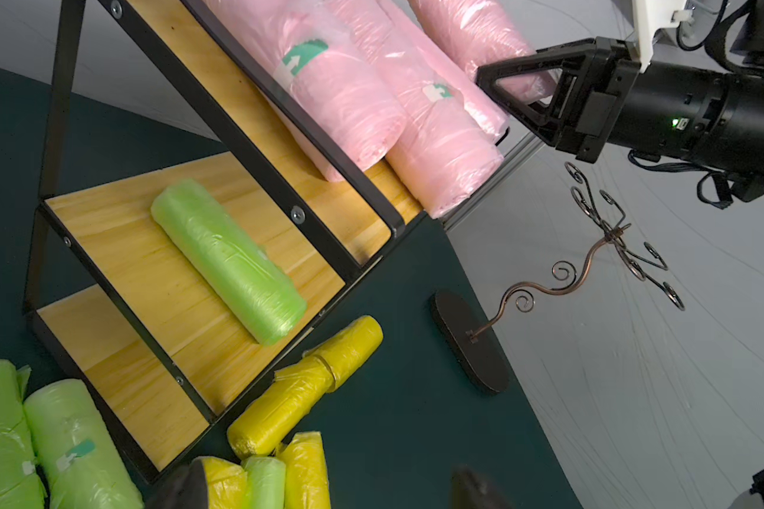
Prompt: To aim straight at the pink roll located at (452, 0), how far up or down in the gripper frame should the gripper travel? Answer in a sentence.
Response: The TCP, moving up or down in the tool frame to center on the pink roll located at (452, 0), needs to go 12.0cm up.

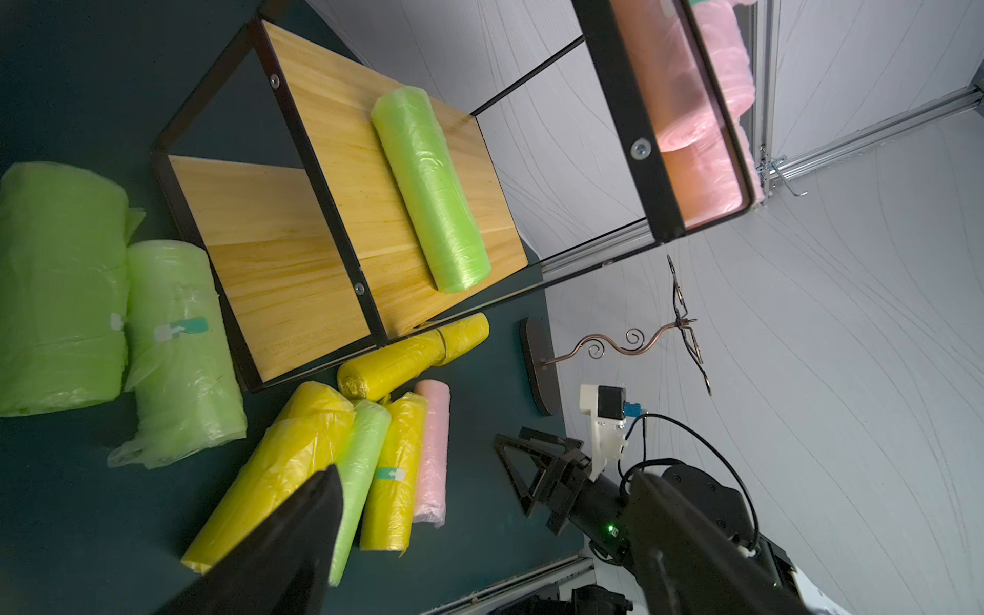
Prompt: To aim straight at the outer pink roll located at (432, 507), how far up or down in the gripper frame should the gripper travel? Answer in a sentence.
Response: The TCP, moving up or down in the tool frame to center on the outer pink roll located at (432, 507), needs to go 26.8cm down.

